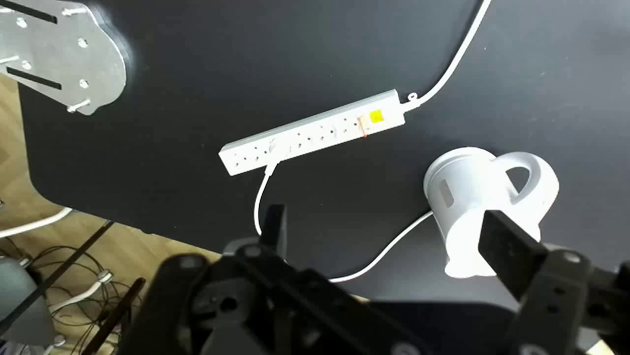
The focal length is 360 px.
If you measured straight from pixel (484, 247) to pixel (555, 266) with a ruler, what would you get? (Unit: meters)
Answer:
Best guess: 0.048 m.
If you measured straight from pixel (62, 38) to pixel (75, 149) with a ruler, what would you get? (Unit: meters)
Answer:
Best guess: 0.219 m.
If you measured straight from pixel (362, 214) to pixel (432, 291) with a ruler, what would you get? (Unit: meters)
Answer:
Best guess: 0.256 m.
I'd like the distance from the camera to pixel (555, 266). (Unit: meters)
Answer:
Somewhere near 0.111 m.
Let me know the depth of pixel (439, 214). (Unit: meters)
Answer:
The depth is 0.565 m.
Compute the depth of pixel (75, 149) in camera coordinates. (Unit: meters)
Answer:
Roughly 0.712 m from the viewpoint.
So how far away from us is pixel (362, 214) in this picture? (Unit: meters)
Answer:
Around 0.718 m.
